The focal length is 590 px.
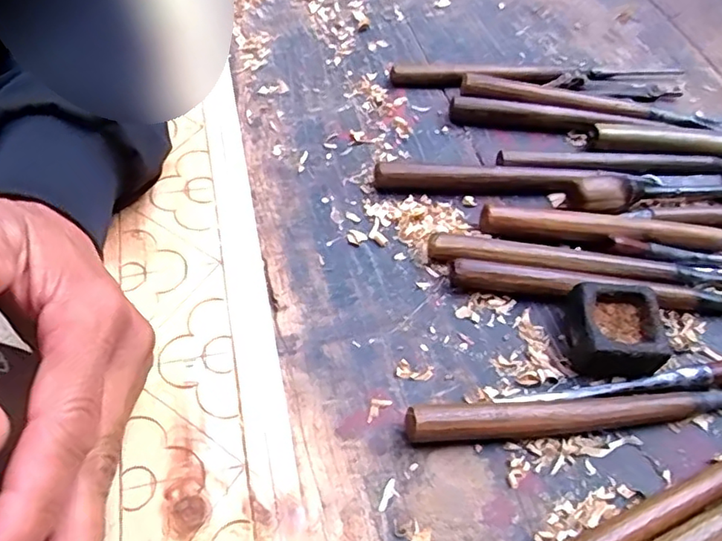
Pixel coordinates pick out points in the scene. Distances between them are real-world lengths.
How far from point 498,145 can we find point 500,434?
0.235 meters

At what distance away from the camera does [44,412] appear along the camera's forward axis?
18.1 cm

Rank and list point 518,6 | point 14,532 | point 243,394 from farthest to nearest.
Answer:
point 518,6 > point 243,394 > point 14,532

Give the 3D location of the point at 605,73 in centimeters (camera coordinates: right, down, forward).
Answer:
(20.8, -16.7, 50.9)

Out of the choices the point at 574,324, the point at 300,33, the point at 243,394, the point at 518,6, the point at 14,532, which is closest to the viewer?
the point at 14,532

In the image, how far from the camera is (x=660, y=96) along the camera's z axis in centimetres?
49.8

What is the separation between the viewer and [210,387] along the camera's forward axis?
0.283 metres

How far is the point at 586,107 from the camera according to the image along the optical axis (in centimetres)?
46.6

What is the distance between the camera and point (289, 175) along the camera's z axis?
0.413 m

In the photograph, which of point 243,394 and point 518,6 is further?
point 518,6

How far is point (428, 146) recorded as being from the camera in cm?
45.1

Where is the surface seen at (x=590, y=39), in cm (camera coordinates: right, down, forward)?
(21.0, -21.2, 55.0)

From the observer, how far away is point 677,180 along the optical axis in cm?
43.5

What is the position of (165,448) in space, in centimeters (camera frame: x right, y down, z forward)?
(-8.8, 8.0, 26.4)

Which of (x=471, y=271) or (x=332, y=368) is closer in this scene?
(x=332, y=368)

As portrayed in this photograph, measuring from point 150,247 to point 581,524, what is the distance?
10.50 inches

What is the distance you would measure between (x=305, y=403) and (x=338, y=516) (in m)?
0.060

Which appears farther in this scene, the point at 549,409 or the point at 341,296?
the point at 341,296

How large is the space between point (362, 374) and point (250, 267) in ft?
0.283

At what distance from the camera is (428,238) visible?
38.2 centimetres

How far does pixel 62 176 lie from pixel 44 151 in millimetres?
14

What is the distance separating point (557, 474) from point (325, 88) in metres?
0.328

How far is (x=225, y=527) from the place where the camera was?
247 mm
